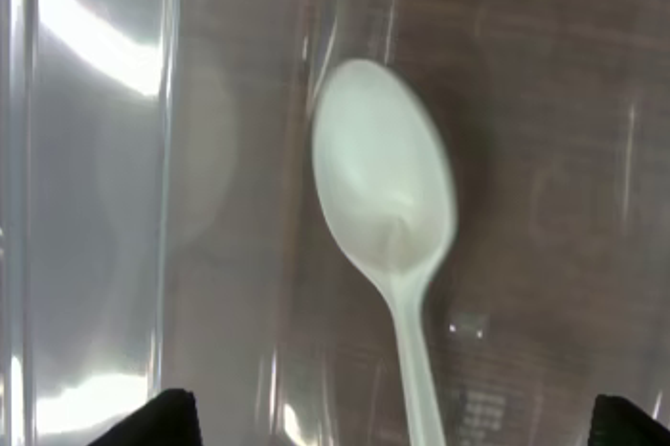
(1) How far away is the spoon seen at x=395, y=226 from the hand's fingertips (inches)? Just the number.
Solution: 3.1
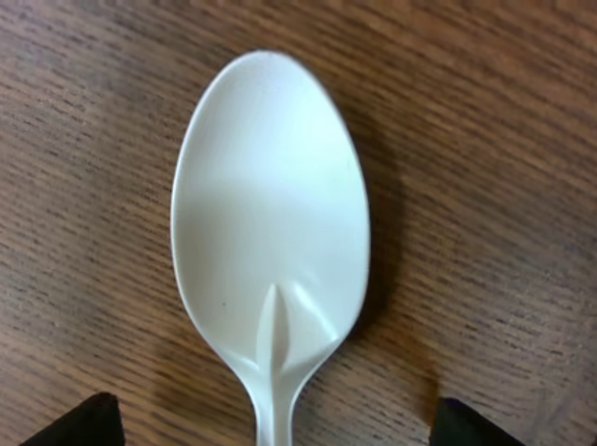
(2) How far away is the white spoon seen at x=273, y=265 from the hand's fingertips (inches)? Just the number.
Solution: 1.3
